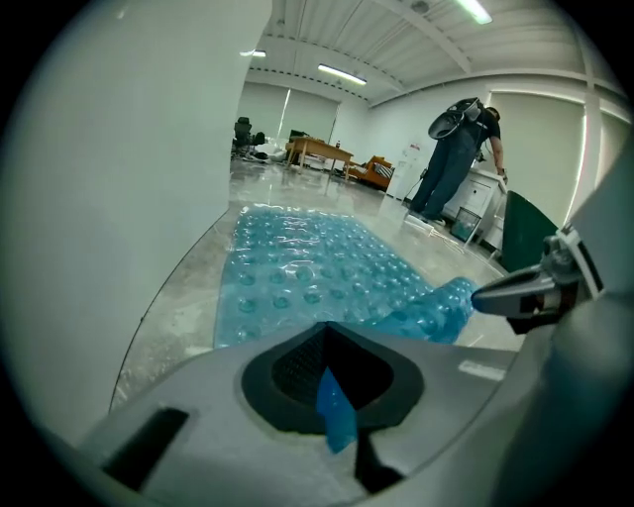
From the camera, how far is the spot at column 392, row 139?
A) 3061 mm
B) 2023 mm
A
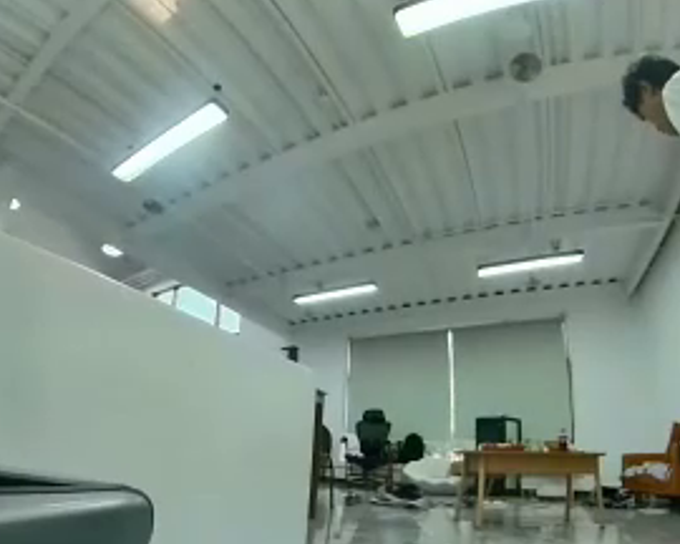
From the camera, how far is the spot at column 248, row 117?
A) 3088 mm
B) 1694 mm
A
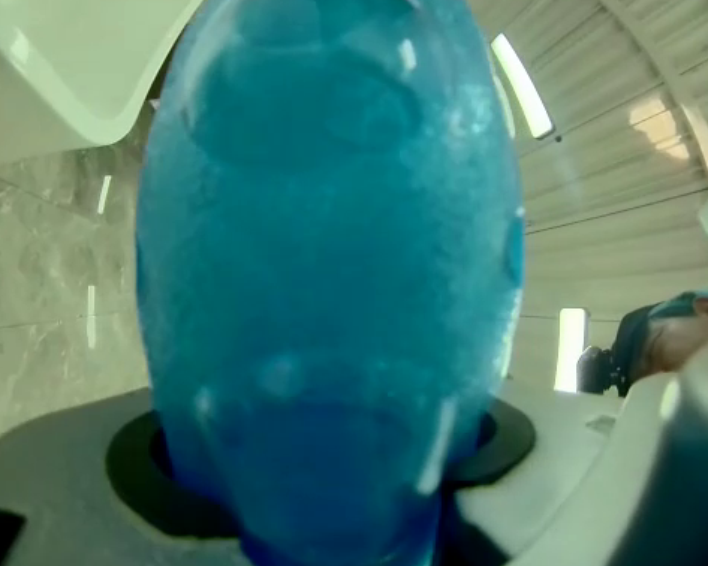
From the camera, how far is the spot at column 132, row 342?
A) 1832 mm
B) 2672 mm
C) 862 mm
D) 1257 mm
C
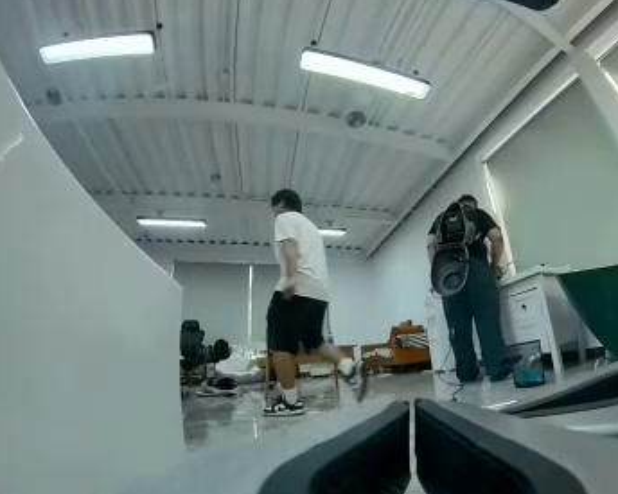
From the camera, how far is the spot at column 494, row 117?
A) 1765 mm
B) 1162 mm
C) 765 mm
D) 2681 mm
D
